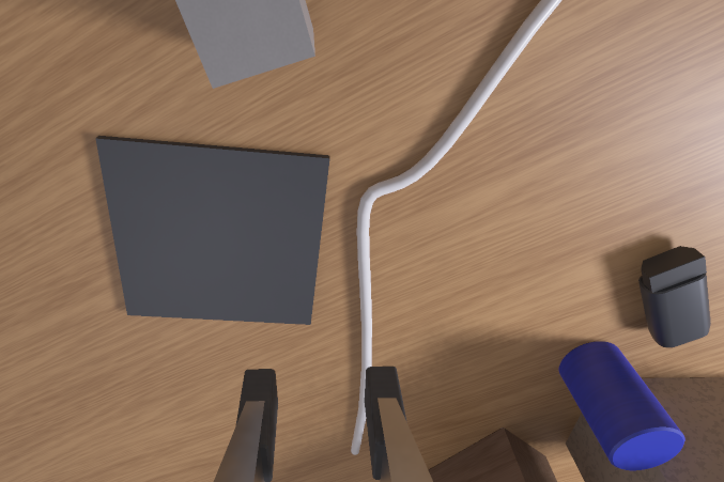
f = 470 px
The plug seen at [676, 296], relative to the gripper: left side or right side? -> Right
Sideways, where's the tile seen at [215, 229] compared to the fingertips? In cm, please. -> 4.4 centimeters left
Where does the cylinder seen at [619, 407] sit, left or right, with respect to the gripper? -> Right
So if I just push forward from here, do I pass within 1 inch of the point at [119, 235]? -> No
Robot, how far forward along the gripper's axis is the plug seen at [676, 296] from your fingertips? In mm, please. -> 74 millimeters
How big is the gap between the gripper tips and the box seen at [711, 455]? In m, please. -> 0.221 meters
